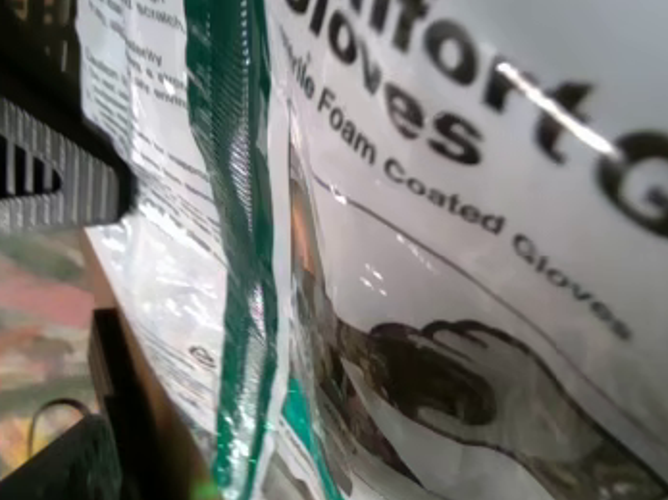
The surface at (22, 337) sits deeper in the scene than the surface at (179, 481), by six hundred five millimetres.
The depth gap between the surface at (62, 443) and the farther surface at (2, 262) is eight hundred forty-four millimetres.
The distance between the camera and the surface at (101, 66) comes out to one hundred thirty-two millimetres.
